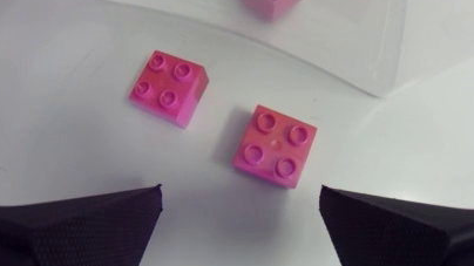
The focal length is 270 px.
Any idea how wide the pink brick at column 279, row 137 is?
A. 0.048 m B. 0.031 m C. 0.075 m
B. 0.031 m
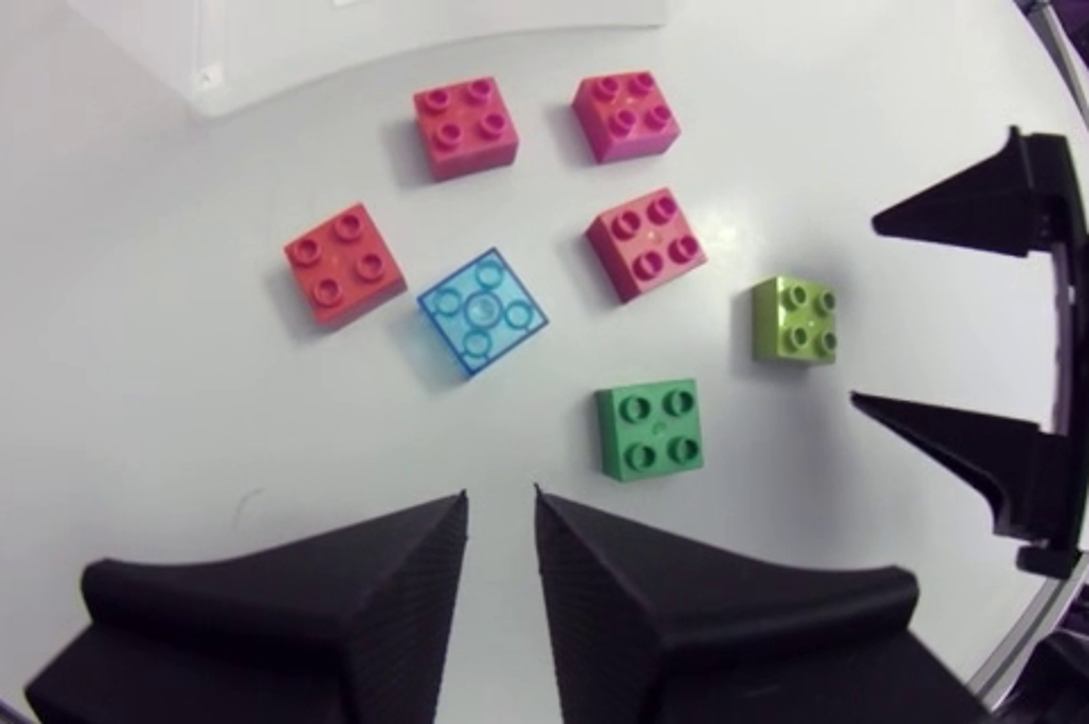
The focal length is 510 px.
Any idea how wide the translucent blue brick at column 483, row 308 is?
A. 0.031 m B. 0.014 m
A. 0.031 m
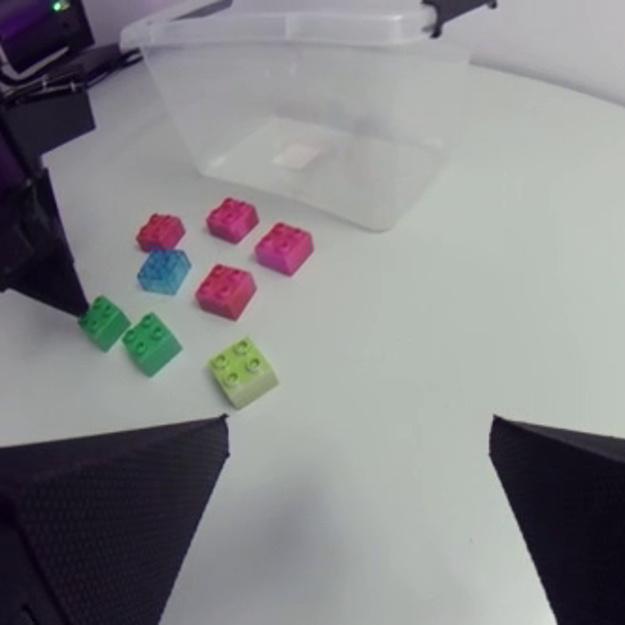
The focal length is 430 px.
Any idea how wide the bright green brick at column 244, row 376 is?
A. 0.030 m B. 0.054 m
A. 0.030 m
